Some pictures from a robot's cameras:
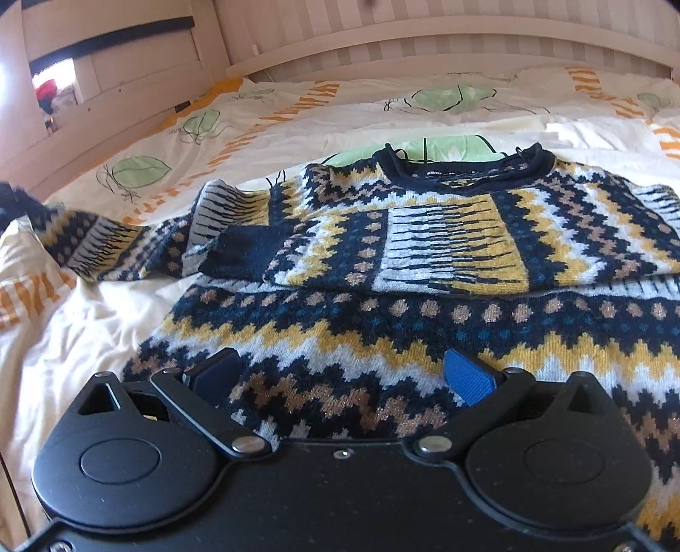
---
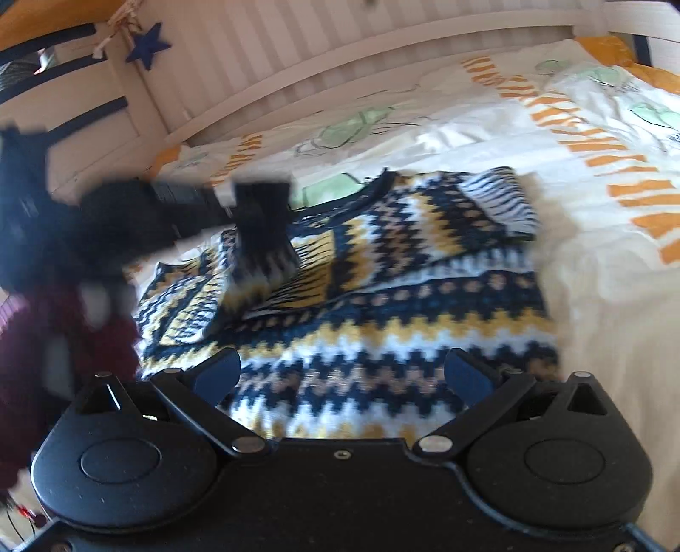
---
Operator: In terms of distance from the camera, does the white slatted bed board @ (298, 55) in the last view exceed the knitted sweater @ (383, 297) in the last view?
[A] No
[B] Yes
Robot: B
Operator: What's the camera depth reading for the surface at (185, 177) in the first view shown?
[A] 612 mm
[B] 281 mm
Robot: A
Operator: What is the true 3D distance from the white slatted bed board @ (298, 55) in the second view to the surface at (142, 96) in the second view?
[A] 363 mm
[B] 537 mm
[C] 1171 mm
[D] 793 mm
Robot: D
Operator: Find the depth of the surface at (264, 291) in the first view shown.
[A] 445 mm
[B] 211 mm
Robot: B
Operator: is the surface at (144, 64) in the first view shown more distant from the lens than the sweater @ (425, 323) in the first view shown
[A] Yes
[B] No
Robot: A
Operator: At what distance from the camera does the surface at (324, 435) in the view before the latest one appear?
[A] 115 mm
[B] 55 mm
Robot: A
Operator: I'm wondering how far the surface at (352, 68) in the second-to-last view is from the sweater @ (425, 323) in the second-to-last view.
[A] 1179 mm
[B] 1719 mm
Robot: A
